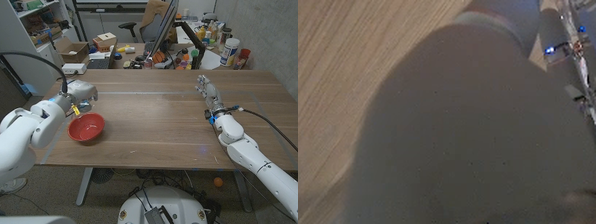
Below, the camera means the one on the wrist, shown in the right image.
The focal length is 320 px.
Looking through the camera, point <351, 93> is about 0.476 m away.
From where the picture was taken, point <328, 221> is about 0.781 m away.
Point <321, 86> lies at a distance from point <336, 16> of about 0.100 m.
Seen from the camera, point <336, 16> lies at a depth of 0.368 m.
Point <307, 31> lies at roughly 0.369 m from the camera.
The camera is separated from point <340, 85> by 0.454 m.
